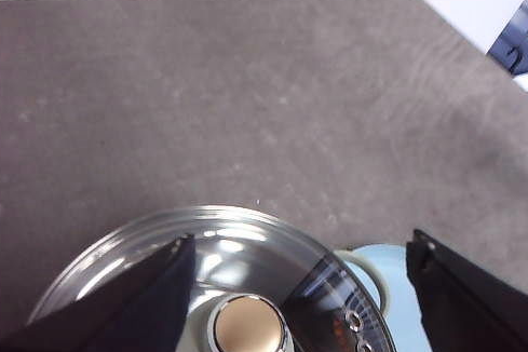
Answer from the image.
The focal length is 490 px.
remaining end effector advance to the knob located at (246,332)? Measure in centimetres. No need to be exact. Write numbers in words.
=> Ten centimetres.
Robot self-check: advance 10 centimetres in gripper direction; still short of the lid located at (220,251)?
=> Yes.
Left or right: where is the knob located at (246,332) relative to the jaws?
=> Left.
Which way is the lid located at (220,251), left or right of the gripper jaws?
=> Left.
